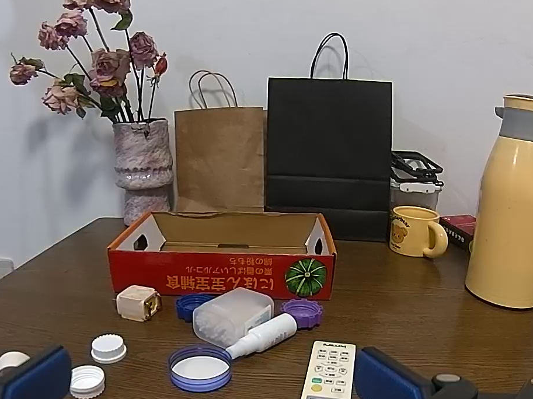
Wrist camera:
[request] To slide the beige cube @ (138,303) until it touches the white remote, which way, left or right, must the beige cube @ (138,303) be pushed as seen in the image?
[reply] right
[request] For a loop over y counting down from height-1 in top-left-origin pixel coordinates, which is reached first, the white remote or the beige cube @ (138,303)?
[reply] the white remote
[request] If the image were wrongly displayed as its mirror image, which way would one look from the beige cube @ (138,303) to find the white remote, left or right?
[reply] left
